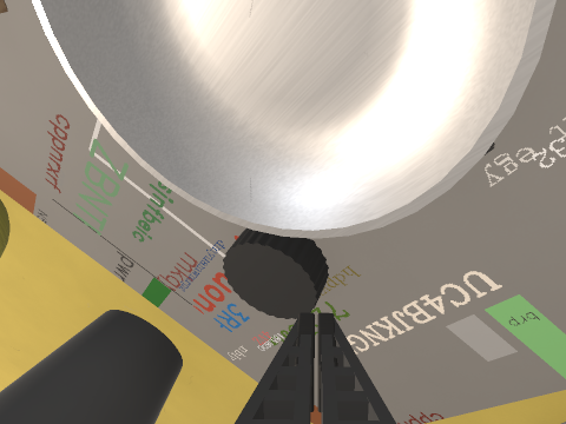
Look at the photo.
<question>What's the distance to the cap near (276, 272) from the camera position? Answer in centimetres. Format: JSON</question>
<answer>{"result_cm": 14.8}</answer>
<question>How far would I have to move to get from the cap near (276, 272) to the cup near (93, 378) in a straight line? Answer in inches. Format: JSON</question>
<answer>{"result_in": 5.1}</answer>
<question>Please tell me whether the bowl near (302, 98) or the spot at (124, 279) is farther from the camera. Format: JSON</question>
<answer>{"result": "spot at (124, 279)"}</answer>
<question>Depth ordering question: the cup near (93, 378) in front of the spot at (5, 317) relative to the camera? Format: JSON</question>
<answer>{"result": true}</answer>
